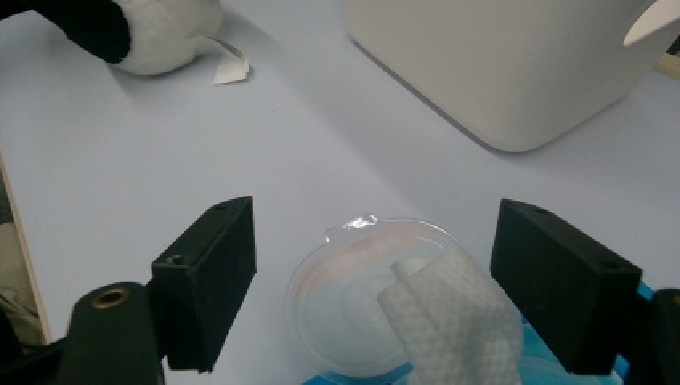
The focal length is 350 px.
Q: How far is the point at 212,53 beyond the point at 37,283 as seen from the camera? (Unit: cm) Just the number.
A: 14.9
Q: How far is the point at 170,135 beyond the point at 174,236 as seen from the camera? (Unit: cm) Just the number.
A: 6.2
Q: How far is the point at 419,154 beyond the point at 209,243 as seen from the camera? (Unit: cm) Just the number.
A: 20.3
